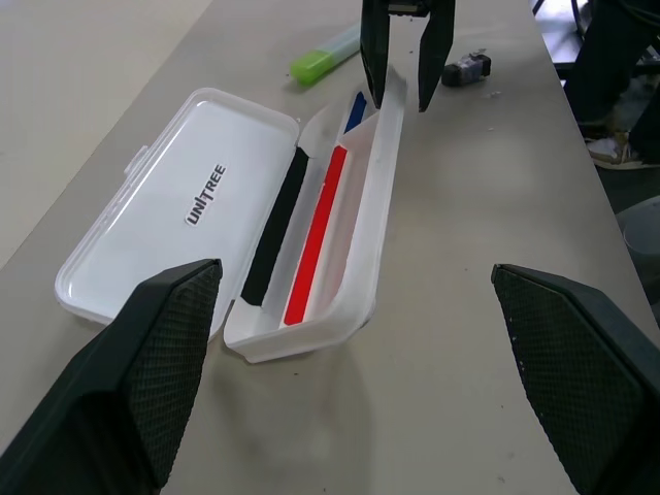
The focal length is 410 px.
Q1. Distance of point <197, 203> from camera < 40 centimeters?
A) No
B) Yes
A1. B

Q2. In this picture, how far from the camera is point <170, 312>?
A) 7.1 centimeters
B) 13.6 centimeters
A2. A

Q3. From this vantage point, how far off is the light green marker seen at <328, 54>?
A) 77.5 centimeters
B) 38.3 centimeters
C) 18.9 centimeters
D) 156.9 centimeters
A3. B

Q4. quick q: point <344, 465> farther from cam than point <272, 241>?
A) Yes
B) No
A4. B

